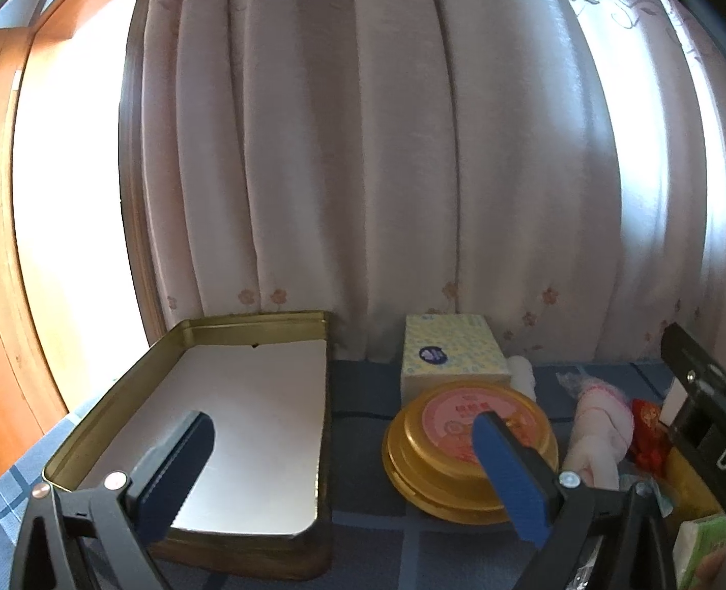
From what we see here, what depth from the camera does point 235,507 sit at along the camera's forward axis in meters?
0.15

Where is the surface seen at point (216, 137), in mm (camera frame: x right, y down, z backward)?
(-152, -174, -277)

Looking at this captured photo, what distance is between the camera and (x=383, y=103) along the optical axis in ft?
0.84

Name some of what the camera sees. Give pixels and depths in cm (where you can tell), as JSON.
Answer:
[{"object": "round yellow container", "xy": [468, 451]}, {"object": "blue checked cloth", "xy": [377, 563], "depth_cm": 12.5}]

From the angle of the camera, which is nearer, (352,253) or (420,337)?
(420,337)

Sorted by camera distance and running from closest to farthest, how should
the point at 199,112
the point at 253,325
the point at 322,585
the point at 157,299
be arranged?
the point at 322,585, the point at 199,112, the point at 253,325, the point at 157,299

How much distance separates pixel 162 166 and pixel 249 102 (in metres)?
0.12

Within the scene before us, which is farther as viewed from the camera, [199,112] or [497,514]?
[199,112]

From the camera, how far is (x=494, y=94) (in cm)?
24.3

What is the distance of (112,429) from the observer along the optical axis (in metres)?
0.18

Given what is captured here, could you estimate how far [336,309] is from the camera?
35.7 centimetres

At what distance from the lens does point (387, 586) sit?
110 millimetres

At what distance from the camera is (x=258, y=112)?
0.25 m

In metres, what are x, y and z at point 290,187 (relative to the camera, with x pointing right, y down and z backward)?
(-0.071, -0.108, -0.294)

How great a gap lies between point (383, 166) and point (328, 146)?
0.194 feet

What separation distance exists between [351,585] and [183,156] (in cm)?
39.5

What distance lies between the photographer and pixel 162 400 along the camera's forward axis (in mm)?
252

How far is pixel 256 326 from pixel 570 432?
1.181 ft
